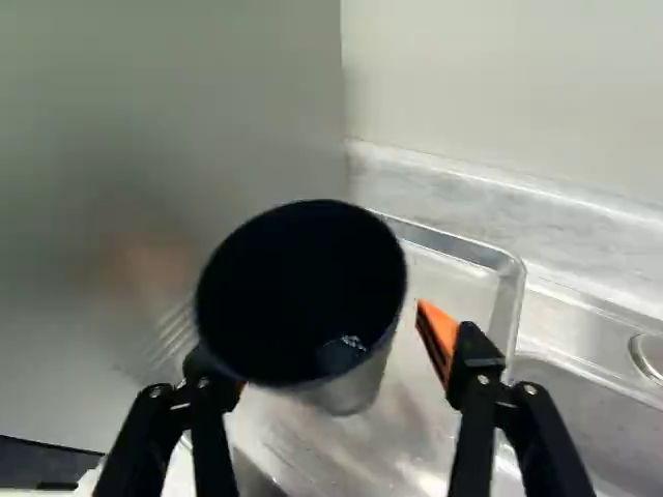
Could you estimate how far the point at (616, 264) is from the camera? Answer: 26.2 centimetres
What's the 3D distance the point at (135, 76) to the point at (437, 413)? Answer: 30.9 centimetres
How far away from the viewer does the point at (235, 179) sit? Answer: 19.7 centimetres
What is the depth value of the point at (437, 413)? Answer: 21.3 centimetres
